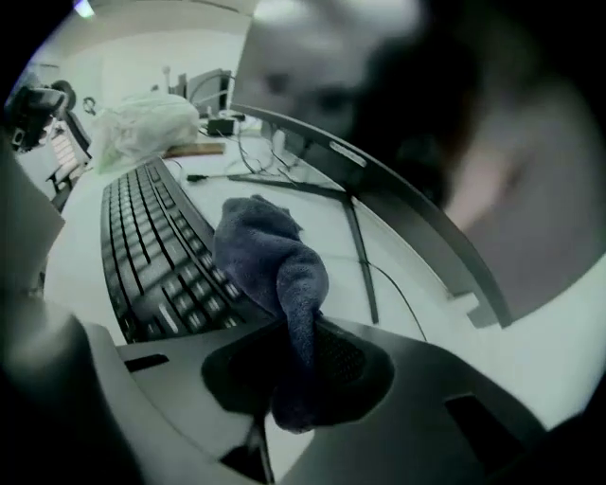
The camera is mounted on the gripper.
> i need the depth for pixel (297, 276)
roughly 10.6 cm
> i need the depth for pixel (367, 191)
roughly 25.1 cm
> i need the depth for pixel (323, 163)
roughly 29.3 cm
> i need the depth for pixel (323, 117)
roughly 12.8 cm
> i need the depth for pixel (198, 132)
roughly 27.8 cm
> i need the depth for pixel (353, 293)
roughly 15.9 cm
